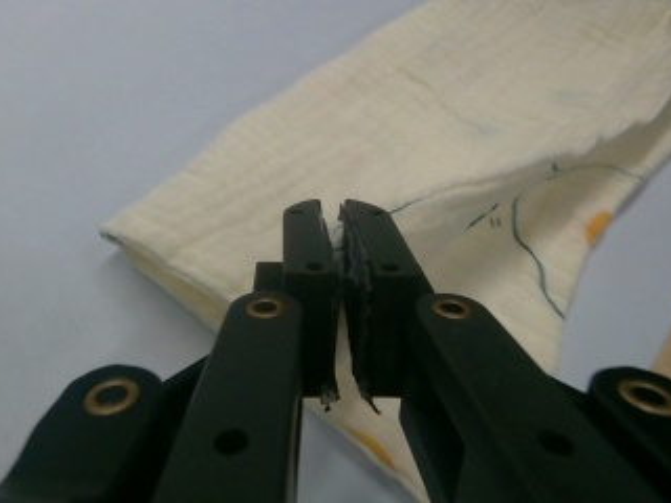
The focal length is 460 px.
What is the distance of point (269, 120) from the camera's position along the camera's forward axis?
0.209m

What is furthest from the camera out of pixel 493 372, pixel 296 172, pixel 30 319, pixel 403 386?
pixel 296 172

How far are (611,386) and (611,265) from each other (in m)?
0.146

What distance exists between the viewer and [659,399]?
64 millimetres

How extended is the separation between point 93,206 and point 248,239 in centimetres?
7.1

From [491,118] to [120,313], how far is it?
7.30 inches

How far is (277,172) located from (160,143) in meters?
0.061

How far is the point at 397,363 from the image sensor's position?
0.280 feet

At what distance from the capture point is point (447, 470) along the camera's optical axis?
0.068 metres

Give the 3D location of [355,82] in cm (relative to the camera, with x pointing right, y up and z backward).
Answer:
(1.0, 8.5, -23.0)

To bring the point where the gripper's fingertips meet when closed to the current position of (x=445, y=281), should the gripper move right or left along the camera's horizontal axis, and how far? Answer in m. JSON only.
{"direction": "right", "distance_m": 0.039}

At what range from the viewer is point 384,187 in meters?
0.190

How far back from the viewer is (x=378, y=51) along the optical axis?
0.244 metres

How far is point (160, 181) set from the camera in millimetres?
191

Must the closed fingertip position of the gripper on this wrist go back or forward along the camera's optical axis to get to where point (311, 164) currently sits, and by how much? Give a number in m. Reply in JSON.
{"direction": "forward", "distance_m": 0.080}

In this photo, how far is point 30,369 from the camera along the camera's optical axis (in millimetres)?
142

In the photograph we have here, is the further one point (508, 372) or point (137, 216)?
point (137, 216)

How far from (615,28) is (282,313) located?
30.0 centimetres

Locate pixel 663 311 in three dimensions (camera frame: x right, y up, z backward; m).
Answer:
(0.124, -0.023, -0.180)

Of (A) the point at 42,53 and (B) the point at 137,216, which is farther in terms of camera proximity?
(A) the point at 42,53

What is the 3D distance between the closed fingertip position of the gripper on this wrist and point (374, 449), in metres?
0.057

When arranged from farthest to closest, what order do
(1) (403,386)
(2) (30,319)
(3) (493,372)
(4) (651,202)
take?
(4) (651,202)
(2) (30,319)
(1) (403,386)
(3) (493,372)

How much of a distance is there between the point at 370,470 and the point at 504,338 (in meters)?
0.080

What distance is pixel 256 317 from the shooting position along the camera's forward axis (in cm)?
7.4

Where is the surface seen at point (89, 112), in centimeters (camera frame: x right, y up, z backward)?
(-12.0, 6.8, -21.2)

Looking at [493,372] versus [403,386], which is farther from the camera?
[403,386]

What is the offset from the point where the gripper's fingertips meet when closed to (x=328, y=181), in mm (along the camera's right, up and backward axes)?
(-5, 31, -77)
